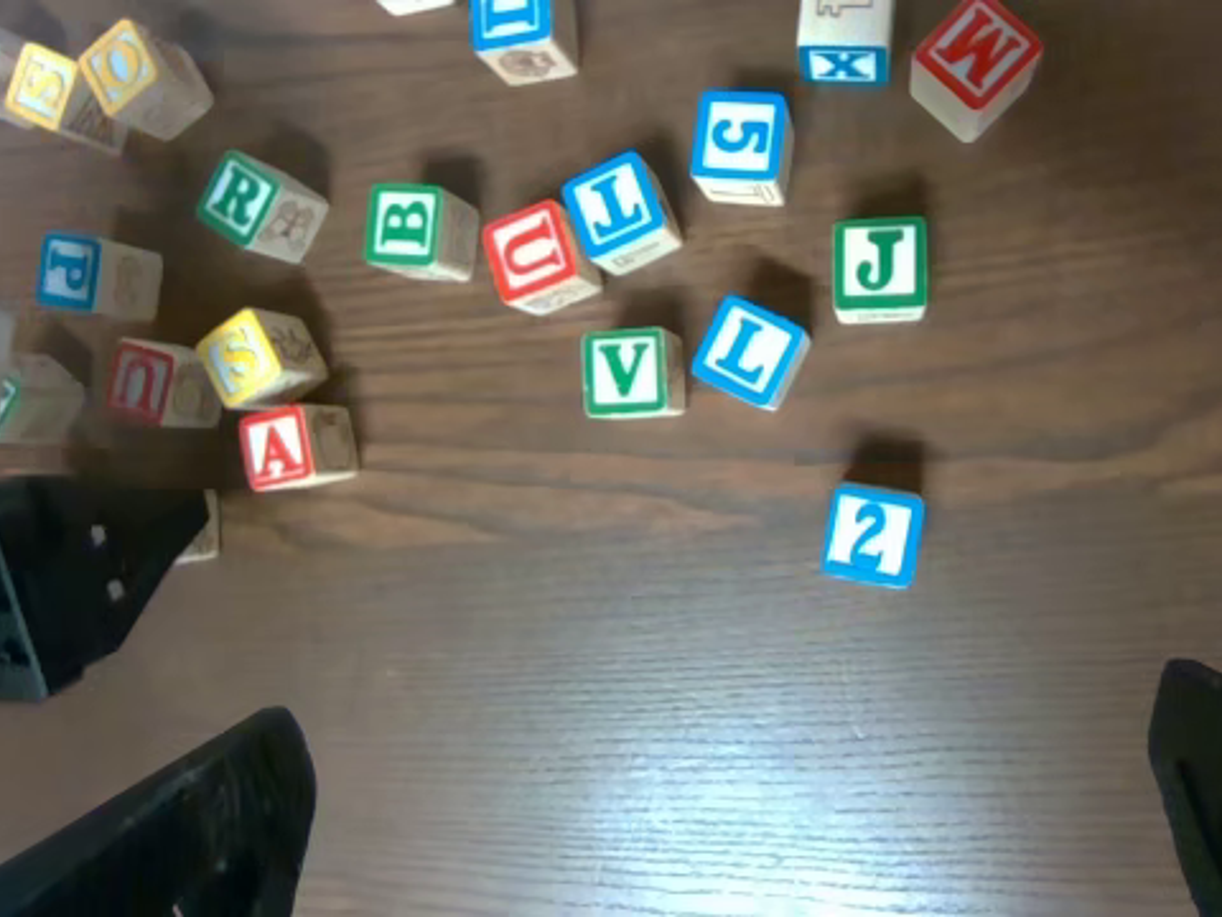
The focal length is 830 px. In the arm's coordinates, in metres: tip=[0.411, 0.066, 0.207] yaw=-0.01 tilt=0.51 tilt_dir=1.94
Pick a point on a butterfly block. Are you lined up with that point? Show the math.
Butterfly block: pixel (874, 520)
Going straight down, the gripper lands at: (826, 572)
Offset right in the image ~ 0.018 m
Offset up in the image ~ 0.020 m
Image right, in the arm's axes = (cos(yaw), sin(yaw)) = (cos(-0.01), sin(-0.01)) = (1.000, -0.010)
Image up, in the arm's axes = (-sin(yaw), cos(yaw)) = (0.010, 1.000)
Move = offset right * image right + offset up * image up = 0.018 * (1.000, -0.010) + 0.020 * (0.010, 1.000) = (0.018, 0.020) m
Target = tip + move = (0.411, 0.066) + (0.018, 0.020) = (0.429, 0.086) m
Distance to move = sqrt(0.018**2 + 0.020**2) = 0.027 m
Lined up (within 0.02 m)? 0.027 >= 0.02, so no
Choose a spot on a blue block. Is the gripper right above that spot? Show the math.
Blue block: pixel (70, 253)
Going straight down, the gripper lands at: (826, 572)
Offset right in the image ~ -0.305 m
Offset up in the image ~ 0.128 m
Image right, in the arm's axes = (cos(yaw), sin(yaw)) = (cos(-0.01), sin(-0.01)) = (1.000, -0.010)
Image up, in the arm's axes = (-sin(yaw), cos(yaw)) = (0.010, 1.000)
Move = offset right * image right + offset up * image up = -0.305 * (1.000, -0.010) + 0.128 * (0.010, 1.000) = (-0.304, 0.131) m
Target = tip + move = (0.411, 0.066) + (-0.304, 0.131) = (0.107, 0.197) m
Distance to move = sqrt((-0.304)**2 + 0.131**2) = 0.331 m
Lined up (within 0.02 m)? 0.331 >= 0.02, so no
